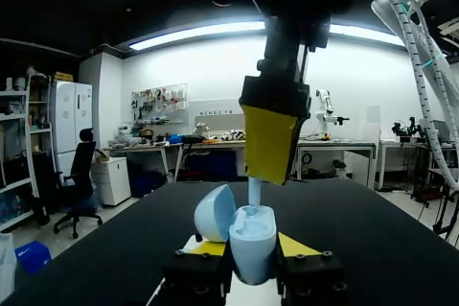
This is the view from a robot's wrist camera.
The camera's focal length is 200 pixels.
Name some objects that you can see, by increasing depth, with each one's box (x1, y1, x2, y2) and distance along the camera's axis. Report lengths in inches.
- white cabinet: [91, 157, 131, 205], 83.6 in
- tool pegboard: [131, 83, 189, 125], 121.5 in

